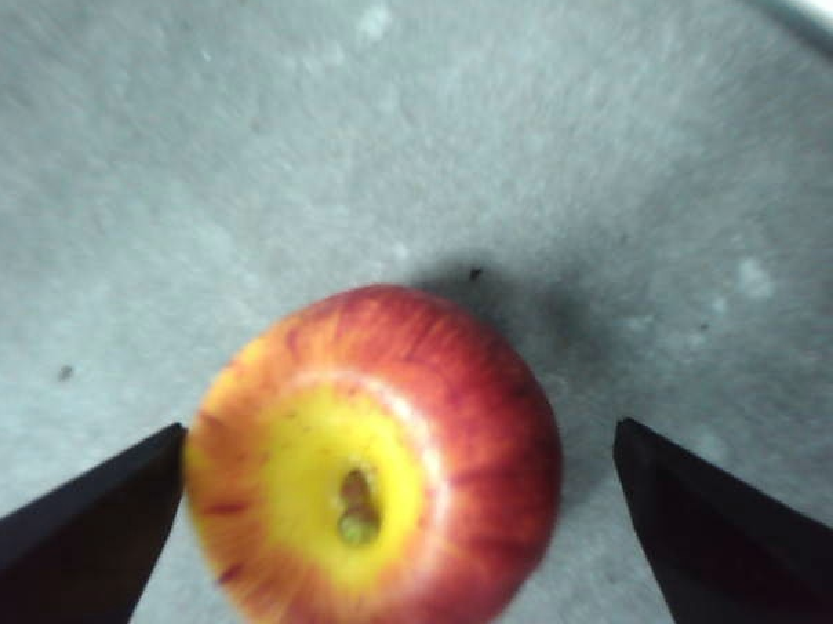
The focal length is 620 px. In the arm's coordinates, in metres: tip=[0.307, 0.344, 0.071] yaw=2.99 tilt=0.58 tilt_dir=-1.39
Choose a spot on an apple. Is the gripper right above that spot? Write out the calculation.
Apple: at (375, 475)
Where the gripper would land: (407, 440)
Gap right in the picture ≈ -0.002 m
Gap up in the picture ≈ -0.004 m
Picture right, in the arm's axes = (cos(yaw), sin(yaw)) = (cos(2.99), sin(2.99)) = (-0.989, 0.151)
Picture up, in the arm's axes = (-sin(yaw), cos(yaw)) = (-0.151, -0.989)
Move = gap right × picture right + gap up × picture up = -0.002 × (-0.989, 0.151) + (-0.004) × (-0.151, -0.989) = (0.003, 0.004) m
Goal = tip + move = (0.307, 0.344) + (0.003, 0.004) = (0.310, 0.348) m
Distance to move = √(0.003² + 0.004²) = 0.005 m
Lined up (within 0.02 m)? 0.005 < 0.02, so yes
